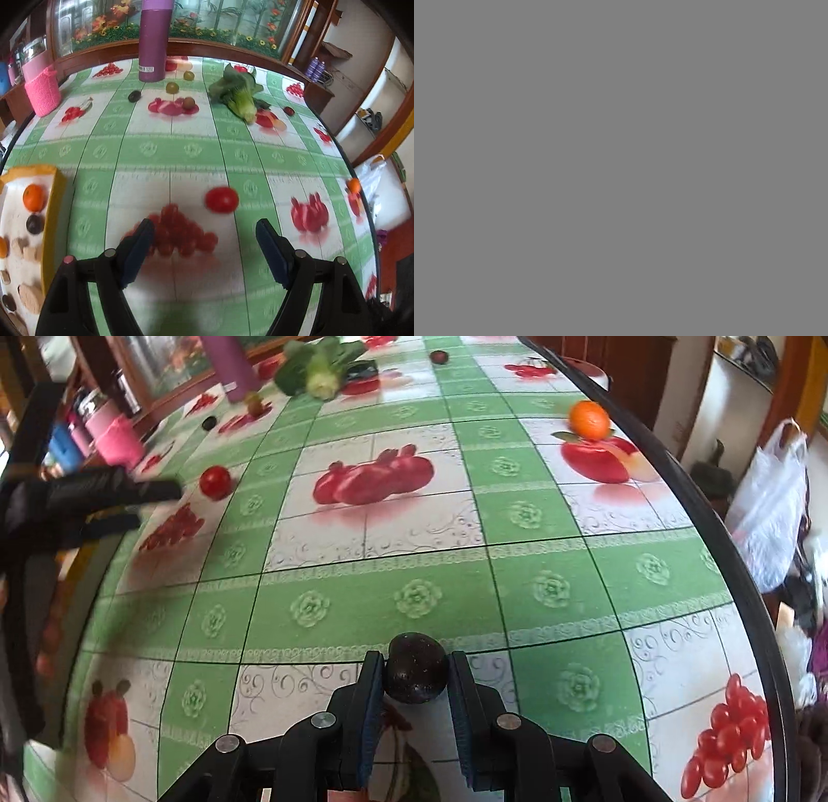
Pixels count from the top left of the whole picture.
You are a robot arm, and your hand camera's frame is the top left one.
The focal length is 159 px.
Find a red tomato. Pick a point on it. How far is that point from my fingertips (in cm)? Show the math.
Where the fingertips would meet: pixel (204, 219), depth ≈ 13.1 cm
Red tomato: pixel (221, 199), depth ≈ 14.6 cm
Ahead = object depth - fingertip depth = 14.6 - 13.1 = 1.5 cm
Right of the fingertips ≈ 1.7 cm
Down from the fingertips ≈ -1.4 cm
Straight-line distance = √(ahead² + right² + down²) = √(1.5² + 1.7² + (-1.4)²) = 2.7 cm
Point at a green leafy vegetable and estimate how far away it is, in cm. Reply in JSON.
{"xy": [239, 97], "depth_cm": 24.4}
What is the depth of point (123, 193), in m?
0.155
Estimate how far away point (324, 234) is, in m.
0.174
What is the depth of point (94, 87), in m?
0.260
